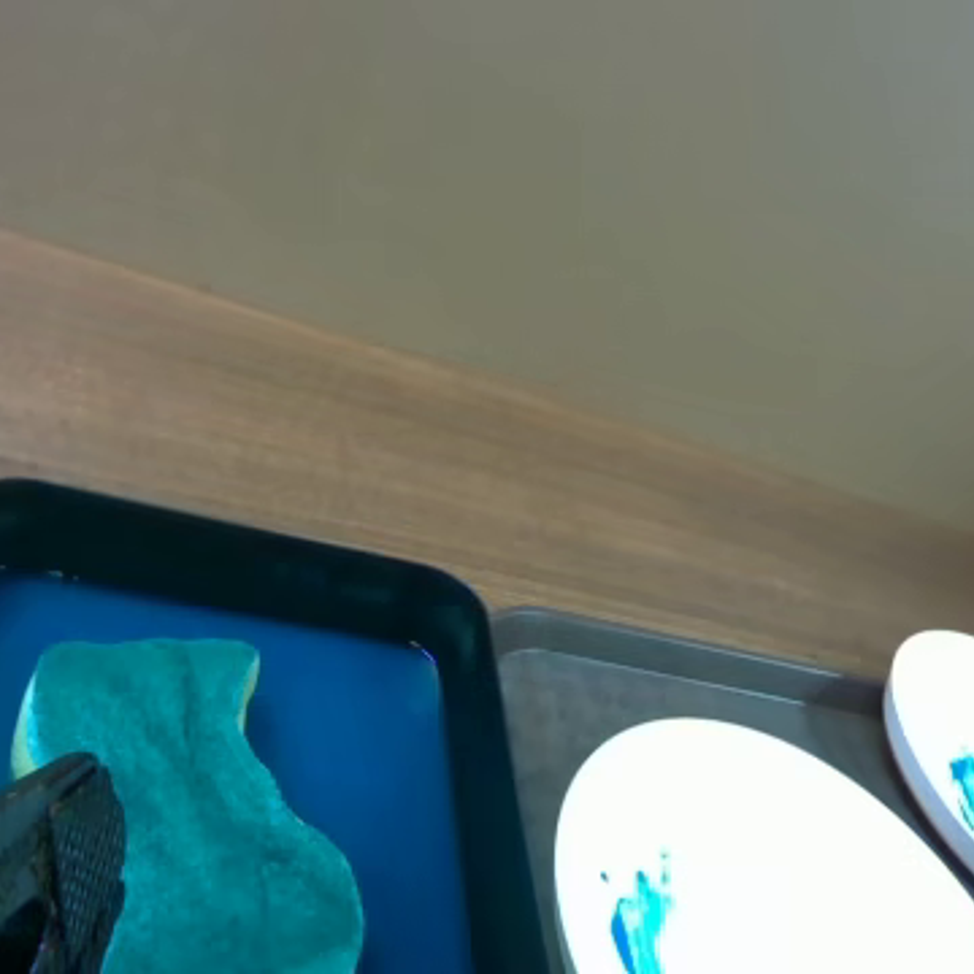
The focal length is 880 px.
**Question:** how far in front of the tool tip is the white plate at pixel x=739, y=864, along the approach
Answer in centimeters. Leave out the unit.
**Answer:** 16.9

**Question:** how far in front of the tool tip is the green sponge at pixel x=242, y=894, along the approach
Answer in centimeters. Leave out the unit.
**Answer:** 8.1

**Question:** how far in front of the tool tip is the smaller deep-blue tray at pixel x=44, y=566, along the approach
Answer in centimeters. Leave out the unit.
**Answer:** 19.3

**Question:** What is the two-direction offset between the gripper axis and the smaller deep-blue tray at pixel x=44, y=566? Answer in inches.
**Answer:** left 7.1, down 3.5

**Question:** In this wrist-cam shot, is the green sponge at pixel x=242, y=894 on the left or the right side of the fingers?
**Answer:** left

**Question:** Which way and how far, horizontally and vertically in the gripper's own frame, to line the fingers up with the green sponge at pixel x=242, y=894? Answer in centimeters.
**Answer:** left 7.9, down 11.6

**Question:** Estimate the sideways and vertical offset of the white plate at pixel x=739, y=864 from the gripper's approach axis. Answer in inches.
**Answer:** right 2.8, down 8.1

